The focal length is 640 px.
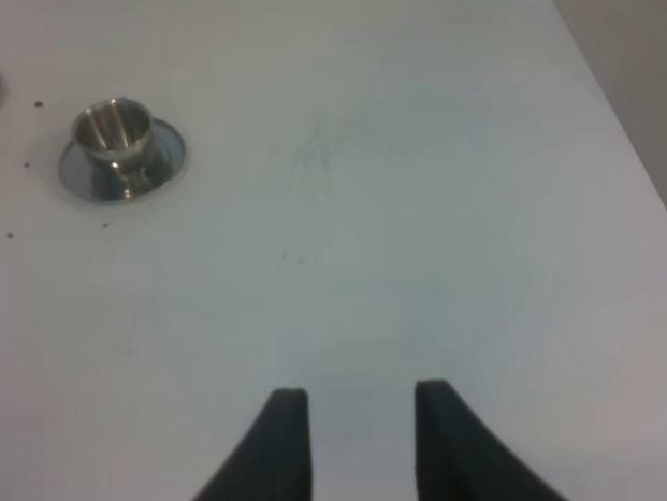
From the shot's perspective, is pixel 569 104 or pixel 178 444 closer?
pixel 178 444

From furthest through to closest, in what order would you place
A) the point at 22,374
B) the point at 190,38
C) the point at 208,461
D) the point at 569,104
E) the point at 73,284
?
the point at 190,38, the point at 569,104, the point at 73,284, the point at 22,374, the point at 208,461

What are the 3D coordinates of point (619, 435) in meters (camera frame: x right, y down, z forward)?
(0.169, 0.110, 0.388)

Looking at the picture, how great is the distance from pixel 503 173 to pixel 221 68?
0.934 feet

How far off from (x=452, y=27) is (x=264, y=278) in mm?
360

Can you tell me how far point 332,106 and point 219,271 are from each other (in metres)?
0.203

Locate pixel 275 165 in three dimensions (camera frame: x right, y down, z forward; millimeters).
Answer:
(-48, -71, 538)

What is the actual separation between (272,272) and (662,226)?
0.294m

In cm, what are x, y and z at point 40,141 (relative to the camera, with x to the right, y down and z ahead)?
(-25.1, -9.3, 55.8)

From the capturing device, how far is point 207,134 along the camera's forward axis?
1.845 ft

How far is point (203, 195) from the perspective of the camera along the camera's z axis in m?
0.517

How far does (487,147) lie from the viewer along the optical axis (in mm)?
549

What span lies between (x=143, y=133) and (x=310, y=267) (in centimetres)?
17.6

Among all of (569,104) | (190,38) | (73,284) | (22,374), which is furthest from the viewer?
(190,38)

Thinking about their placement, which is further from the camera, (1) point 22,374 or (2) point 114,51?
(2) point 114,51

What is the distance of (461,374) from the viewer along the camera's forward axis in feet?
1.361

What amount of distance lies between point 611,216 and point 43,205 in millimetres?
440

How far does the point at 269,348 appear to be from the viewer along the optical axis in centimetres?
42.8

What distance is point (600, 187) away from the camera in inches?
20.42

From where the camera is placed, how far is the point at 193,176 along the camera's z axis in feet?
1.740

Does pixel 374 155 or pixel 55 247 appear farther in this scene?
pixel 374 155

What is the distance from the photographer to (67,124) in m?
0.571

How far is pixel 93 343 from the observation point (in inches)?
17.01
